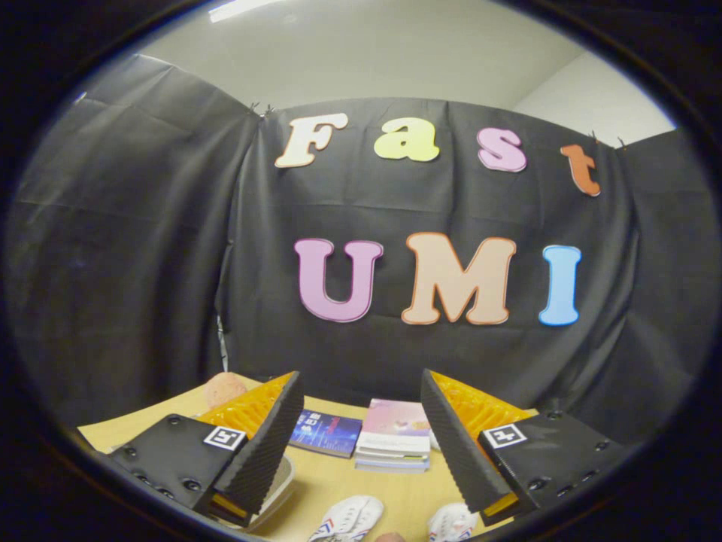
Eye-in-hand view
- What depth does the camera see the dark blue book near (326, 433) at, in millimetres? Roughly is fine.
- I'd say 481 mm.
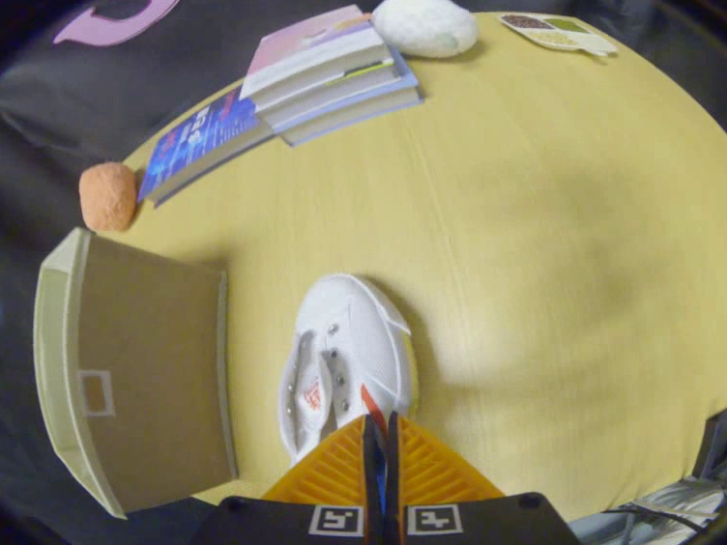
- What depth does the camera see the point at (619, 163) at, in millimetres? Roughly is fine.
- I'd say 208 mm.
